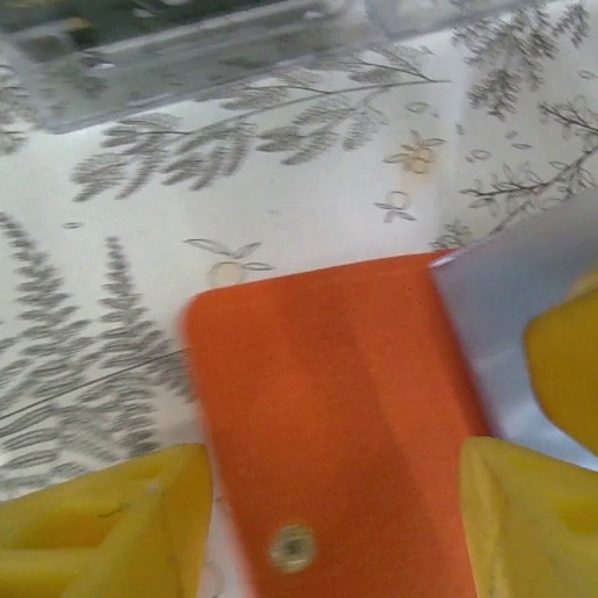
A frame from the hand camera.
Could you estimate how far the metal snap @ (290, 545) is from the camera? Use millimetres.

roughly 121mm

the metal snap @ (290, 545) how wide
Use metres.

roughly 0.011m

